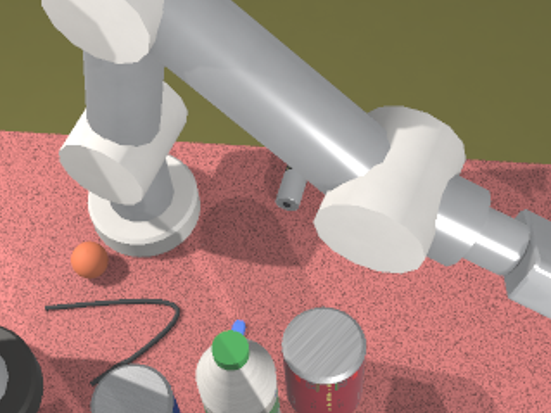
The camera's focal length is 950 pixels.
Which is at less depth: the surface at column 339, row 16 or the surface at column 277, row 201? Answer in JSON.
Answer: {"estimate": "surface at column 277, row 201"}
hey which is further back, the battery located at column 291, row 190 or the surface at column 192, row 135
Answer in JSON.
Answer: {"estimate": "surface at column 192, row 135"}
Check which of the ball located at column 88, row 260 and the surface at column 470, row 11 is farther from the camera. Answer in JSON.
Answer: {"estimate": "surface at column 470, row 11"}
